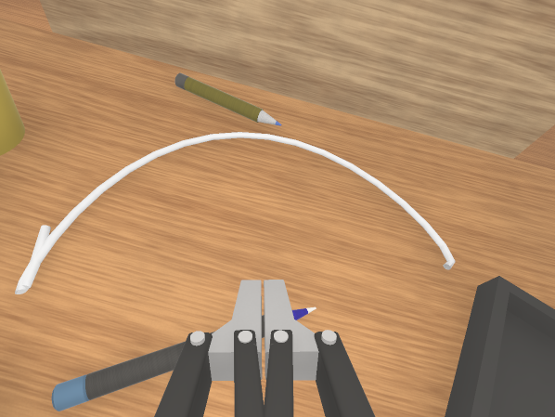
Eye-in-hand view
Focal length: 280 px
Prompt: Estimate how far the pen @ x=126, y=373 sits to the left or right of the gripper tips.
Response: 59 mm to the left

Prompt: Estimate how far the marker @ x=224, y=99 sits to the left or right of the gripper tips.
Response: 32 mm to the left

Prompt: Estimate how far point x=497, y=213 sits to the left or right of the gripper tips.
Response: 192 mm to the right

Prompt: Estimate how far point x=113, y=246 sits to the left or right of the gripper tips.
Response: 86 mm to the left

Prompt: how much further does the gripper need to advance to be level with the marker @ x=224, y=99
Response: 166 mm

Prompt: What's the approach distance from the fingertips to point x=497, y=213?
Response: 115 mm

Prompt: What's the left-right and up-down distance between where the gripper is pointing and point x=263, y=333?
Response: 0 mm to the right and 32 mm down

